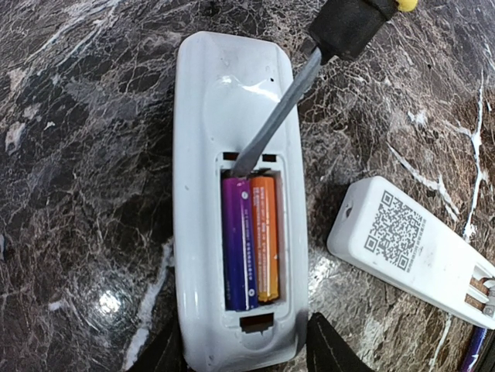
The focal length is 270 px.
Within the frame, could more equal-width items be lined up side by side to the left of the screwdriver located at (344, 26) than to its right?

Yes.

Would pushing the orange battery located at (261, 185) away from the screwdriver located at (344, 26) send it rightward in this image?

No.

